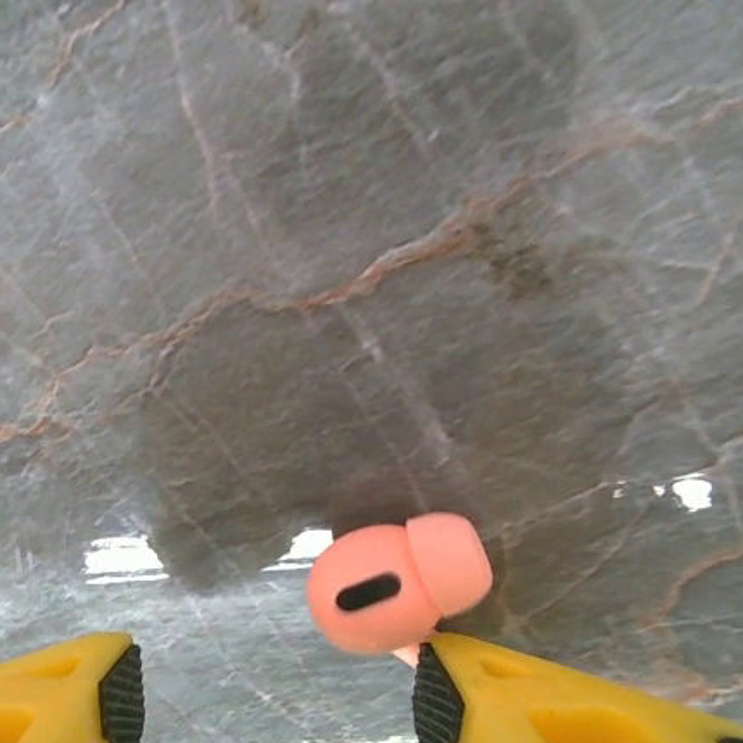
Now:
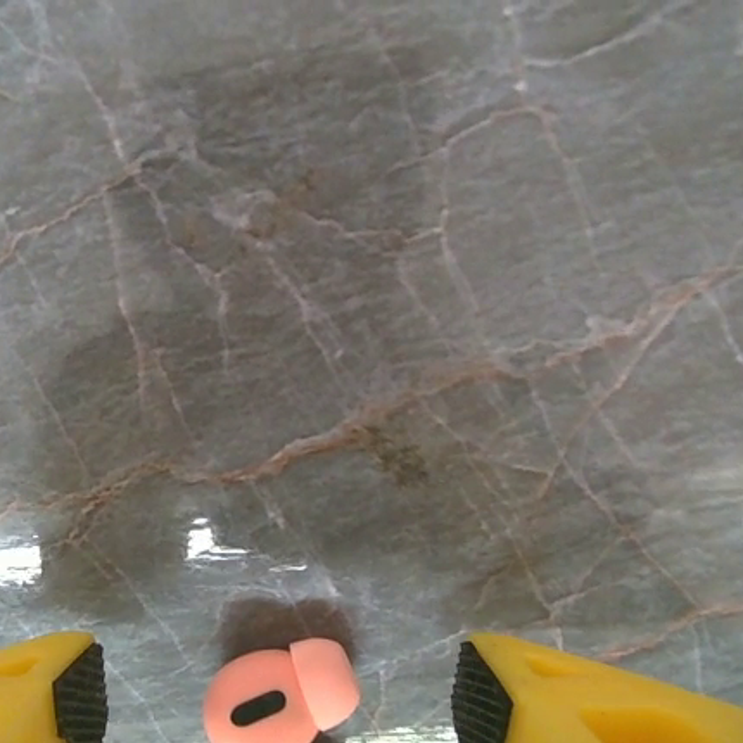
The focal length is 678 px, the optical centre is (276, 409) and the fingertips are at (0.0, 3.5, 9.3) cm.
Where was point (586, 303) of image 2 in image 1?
out of view
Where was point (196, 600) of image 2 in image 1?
[288, 453]
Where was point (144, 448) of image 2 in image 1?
[221, 274]
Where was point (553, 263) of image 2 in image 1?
out of view
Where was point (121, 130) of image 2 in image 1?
out of view
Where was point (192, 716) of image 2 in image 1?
[292, 589]
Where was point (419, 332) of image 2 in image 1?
[531, 95]
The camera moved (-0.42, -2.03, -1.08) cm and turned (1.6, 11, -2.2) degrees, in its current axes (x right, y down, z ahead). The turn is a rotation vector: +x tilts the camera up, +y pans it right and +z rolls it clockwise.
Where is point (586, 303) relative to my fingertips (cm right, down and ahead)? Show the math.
In image 1: out of view, so can't triangulate
Depth ≈ 8.4 cm
Right of the camera = (x − centre x) × depth ÷ focal length = (586 − 276) × 8.4 ÷ 678 = 3.8 cm
Down from the camera = (y − centre y) × depth ÷ focal length = (303 − 409) × 8.4 ÷ 678 = -1.3 cm
Offset = (right, down, depth) − fingertips = (3.8, -1.3, 8.4) − (0.0, 3.5, 9.3) = (3.8, -4.8, -0.9) cm
If I closed now, would that point be between the fingertips? no
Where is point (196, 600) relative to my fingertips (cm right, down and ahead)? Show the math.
In image 1: (288, 453)
Lens distortion: small
Without the rotation = (288, 453) rotated by (-1.6, -11, 2.2) degrees = (154, 471)
Shift in y = 471 − 600 = -129 px
Pixels from centre = 471 − 409 = 62 px
Depth = (focal length × move down − pixels from centre × move ahead) ÷ shift = (678 × (-2.03) − 62 × (-1.08)) ÷ (-129) = (-1376.34 − (-66.96)) ÷ (-129) = -1309.38 ÷ (-129) = 10.2 cm
Right of the camera = (x − centre x) × depth ÷ focal length = (196 − 276) × 10.2 ÷ 678 = -1.2 cm
Down from the camera = (y − centre y) × depth ÷ focal length = (600 − 409) × 10.2 ÷ 678 = 2.9 cm
Offset = (right, down, depth) − fingertips = (-1.2, 2.9, 10.2) − (0.0, 3.5, 9.3) = (-1.2, -0.6, 0.9) cm
If I closed now, would that point be between the fingertips? maybe
